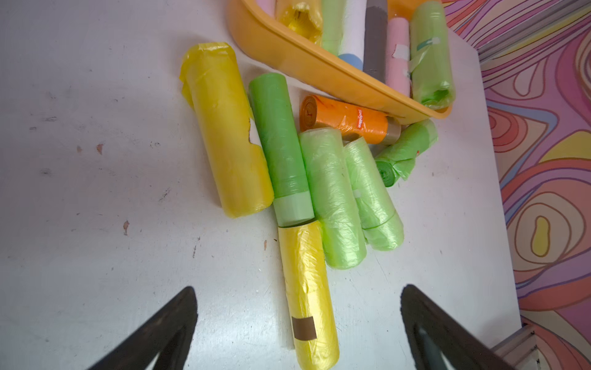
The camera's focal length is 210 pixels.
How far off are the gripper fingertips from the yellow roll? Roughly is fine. Roughly 110 millimetres
